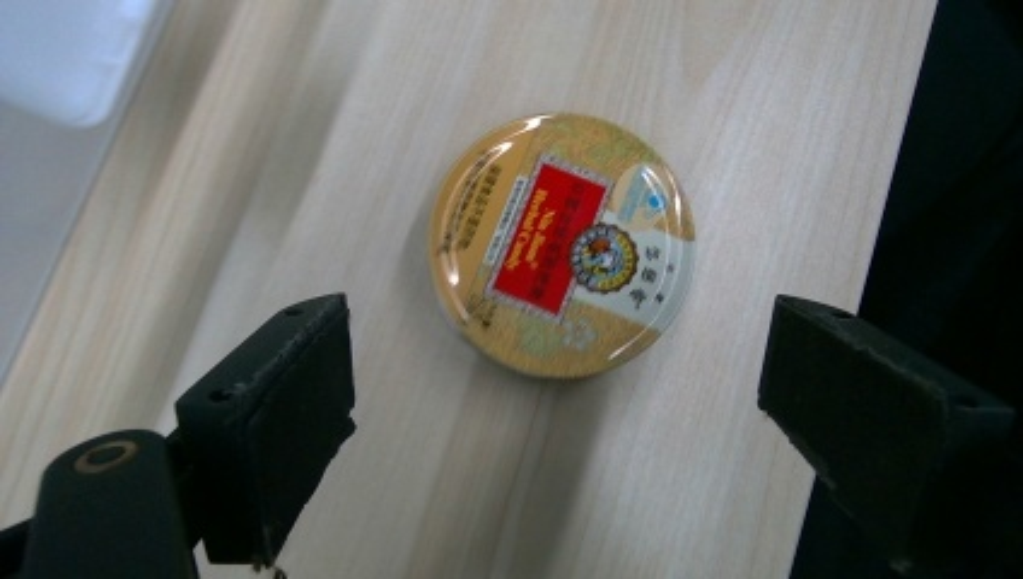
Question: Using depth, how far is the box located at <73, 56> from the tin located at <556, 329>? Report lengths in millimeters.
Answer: 118 mm

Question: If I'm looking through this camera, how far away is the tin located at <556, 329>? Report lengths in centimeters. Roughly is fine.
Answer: 13 cm

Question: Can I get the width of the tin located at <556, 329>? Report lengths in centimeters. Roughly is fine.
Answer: 7 cm

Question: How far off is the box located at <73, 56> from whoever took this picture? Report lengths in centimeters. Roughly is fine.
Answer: 10 cm

